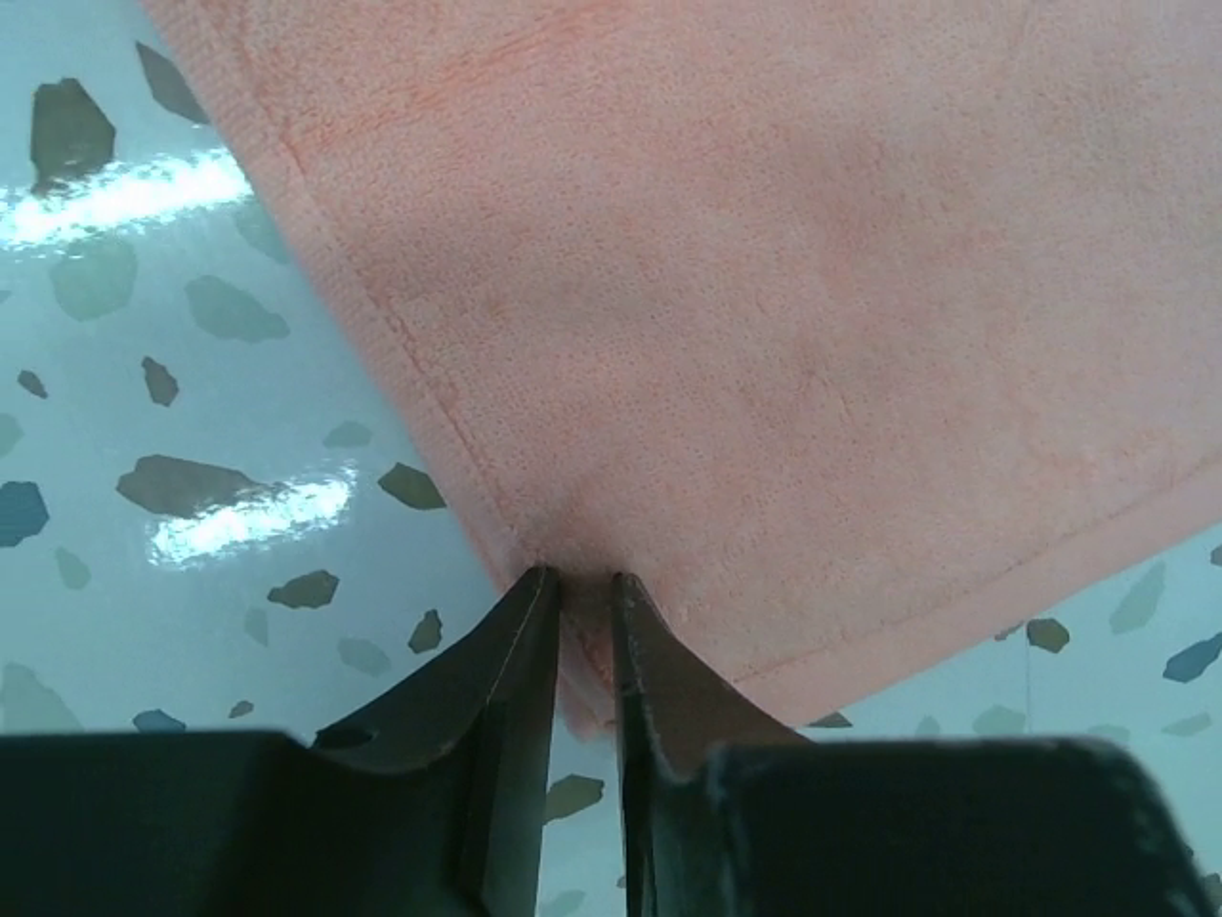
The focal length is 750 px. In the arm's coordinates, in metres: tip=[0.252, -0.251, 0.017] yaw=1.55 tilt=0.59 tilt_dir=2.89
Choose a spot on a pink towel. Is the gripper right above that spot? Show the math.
Pink towel: pixel (804, 314)
Spot straight below the gripper: (579, 577)
Error right in the image: about 0.043 m
Error up in the image: about 0.053 m
Image right, in the arm's axes = (cos(yaw), sin(yaw)) = (cos(1.55), sin(1.55)) = (0.021, 1.000)
Image up, in the arm's axes = (-sin(yaw), cos(yaw)) = (-1.000, 0.021)
Move = error right * image right + error up * image up = 0.043 * (0.021, 1.000) + 0.053 * (-1.000, 0.021) = (-0.052, 0.044) m
New position = tip + move = (0.252, -0.251) + (-0.052, 0.044) = (0.200, -0.207) m
Length of the move = sqrt((-0.052)^2 + 0.044^2) = 0.068 m
Lined up (within 0.02 m)? 0.068 >= 0.02, so no
